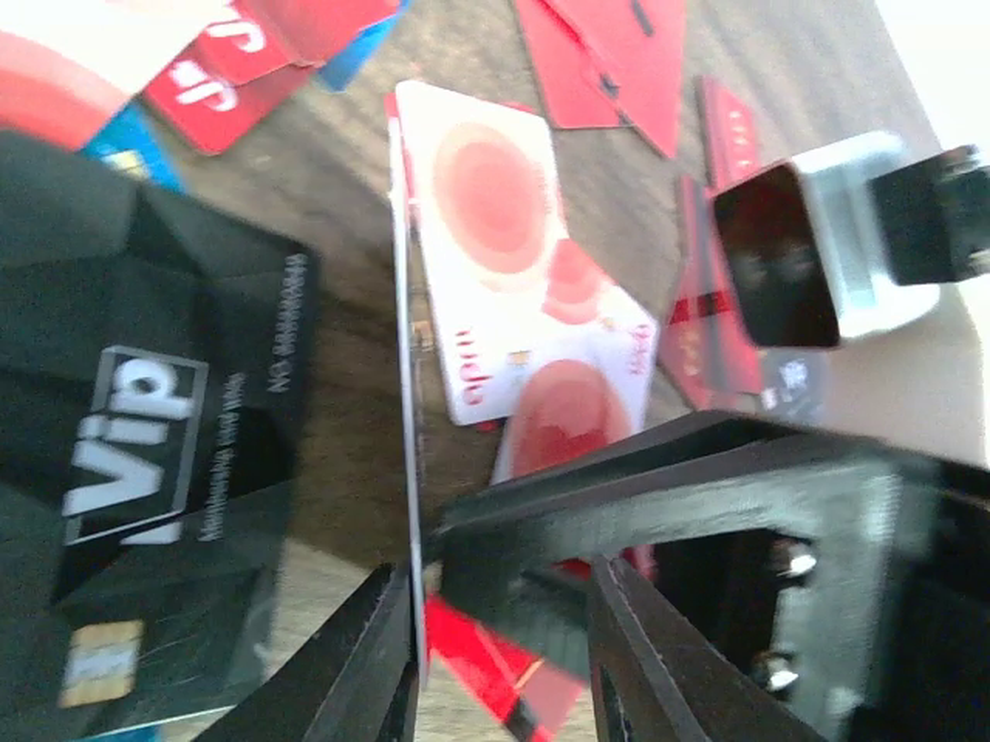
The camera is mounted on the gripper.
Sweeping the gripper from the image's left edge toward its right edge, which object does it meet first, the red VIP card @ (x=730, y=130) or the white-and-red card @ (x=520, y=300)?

the white-and-red card

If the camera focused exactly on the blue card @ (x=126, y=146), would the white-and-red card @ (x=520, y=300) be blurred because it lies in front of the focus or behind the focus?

behind the focus

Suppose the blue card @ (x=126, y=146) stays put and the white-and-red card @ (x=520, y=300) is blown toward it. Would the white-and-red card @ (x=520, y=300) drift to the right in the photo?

no

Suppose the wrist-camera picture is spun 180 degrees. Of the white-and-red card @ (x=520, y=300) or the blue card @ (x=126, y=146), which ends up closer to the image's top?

the white-and-red card

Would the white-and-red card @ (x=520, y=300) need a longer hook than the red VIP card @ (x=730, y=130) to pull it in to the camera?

no

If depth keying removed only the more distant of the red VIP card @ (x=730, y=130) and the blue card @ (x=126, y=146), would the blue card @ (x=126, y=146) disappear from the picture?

no

